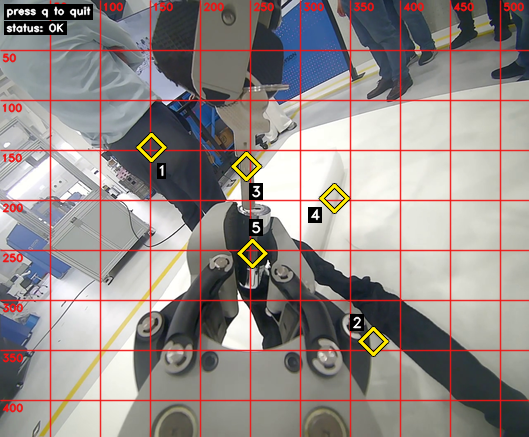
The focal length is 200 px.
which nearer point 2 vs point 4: point 2
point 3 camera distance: 0.105 metres
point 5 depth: 0.109 metres
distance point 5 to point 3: 0.047 metres
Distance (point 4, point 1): 0.751 metres
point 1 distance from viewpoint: 0.765 metres
